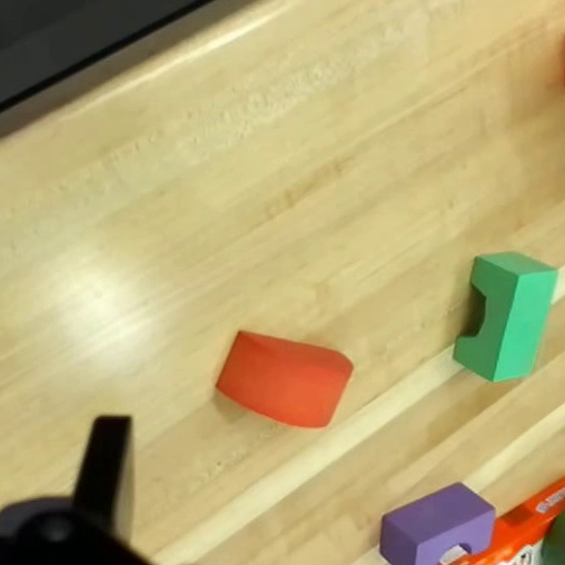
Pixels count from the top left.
The span of the red half-round along its longest direction is 68 mm.
The picture puts the purple block at a depth of 583 mm.
The physical width of the red half-round comes out to 46 mm.
Measured from the camera, the farther of the orange box and the red half-round is the orange box.
Weighing the green arch against the table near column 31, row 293 for camera distance, the nearer is the table.
